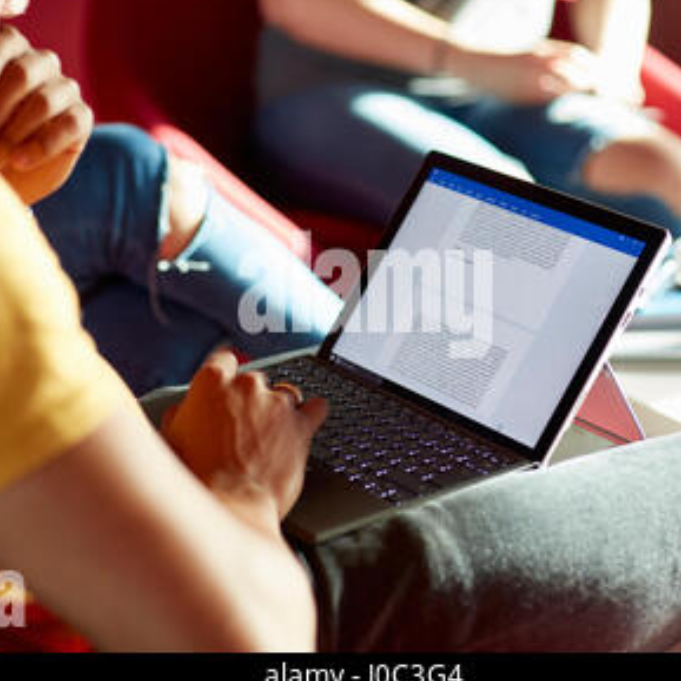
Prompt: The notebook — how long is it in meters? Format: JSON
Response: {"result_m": 0.37}

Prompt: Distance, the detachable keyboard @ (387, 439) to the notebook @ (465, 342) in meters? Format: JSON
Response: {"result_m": 0.11}

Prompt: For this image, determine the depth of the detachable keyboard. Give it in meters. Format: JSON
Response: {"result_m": 1.62}

